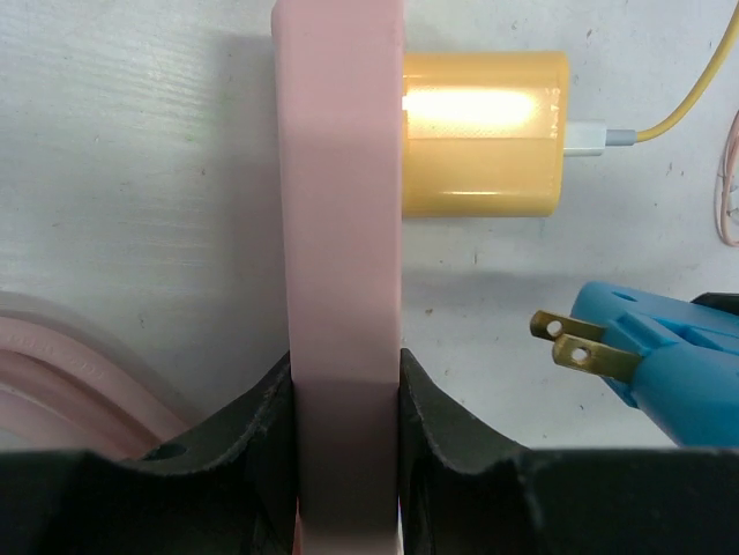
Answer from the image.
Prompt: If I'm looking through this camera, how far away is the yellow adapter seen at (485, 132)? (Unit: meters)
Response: About 0.120 m

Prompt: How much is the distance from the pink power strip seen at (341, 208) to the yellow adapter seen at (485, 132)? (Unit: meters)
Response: About 0.048 m

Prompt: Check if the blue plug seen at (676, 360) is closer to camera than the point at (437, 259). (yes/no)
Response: Yes

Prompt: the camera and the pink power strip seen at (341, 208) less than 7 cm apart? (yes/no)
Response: No

